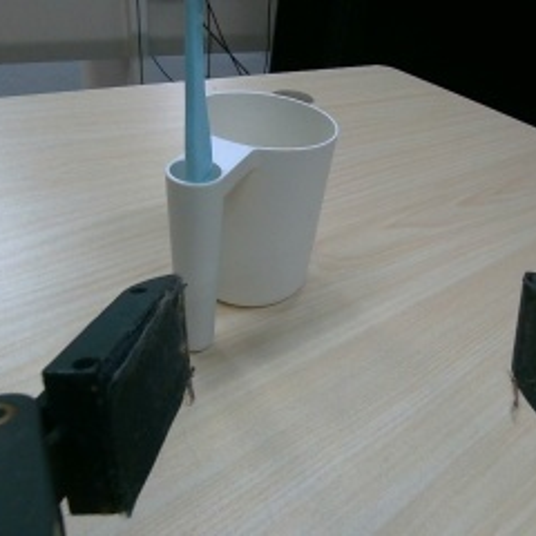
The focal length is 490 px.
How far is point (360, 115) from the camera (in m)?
0.556
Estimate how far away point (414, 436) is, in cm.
22.1
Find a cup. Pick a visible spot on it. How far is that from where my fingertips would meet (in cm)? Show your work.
Where the fingertips would meet: pixel (356, 300), depth ≈ 11.4 cm
Cup: pixel (244, 217), depth ≈ 23.1 cm
Ahead = object depth − fingertip depth = 23.1 − 11.4 = 11.7 cm
Right of the fingertips ≈ -4.3 cm
Down from the fingertips ≈ -3.2 cm
Straight-line distance = √(ahead² + right² + down²) = √(11.7² + (-4.3)² + (-3.2)²) = 12.9 cm
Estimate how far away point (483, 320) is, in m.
0.296
